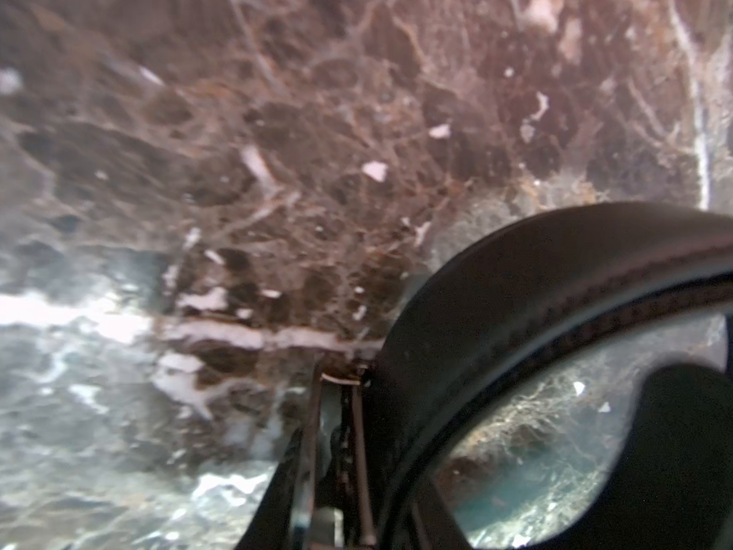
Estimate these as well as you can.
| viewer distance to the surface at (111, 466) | 3 inches |
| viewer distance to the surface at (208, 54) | 2 inches |
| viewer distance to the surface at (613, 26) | 4 inches |
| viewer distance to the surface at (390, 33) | 3 inches |
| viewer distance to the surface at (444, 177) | 3 inches |
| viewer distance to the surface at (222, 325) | 3 inches |
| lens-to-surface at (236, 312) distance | 3 inches |
